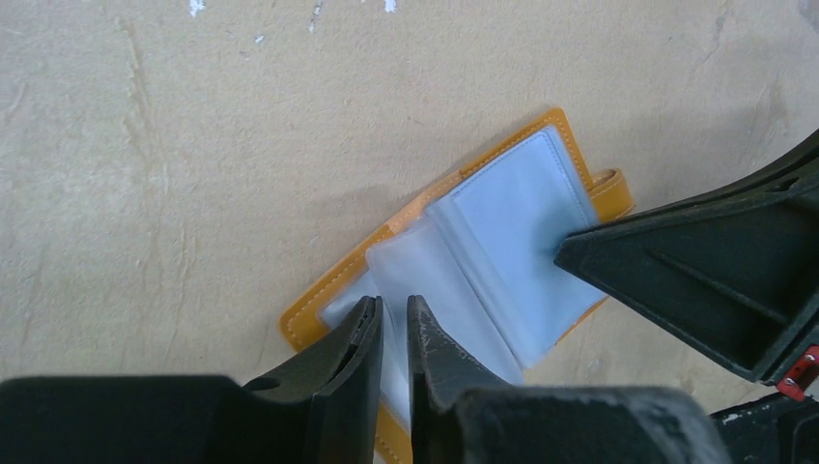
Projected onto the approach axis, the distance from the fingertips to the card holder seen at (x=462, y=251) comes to 1.4 inches.
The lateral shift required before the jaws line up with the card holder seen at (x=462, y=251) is 1.1 inches right.
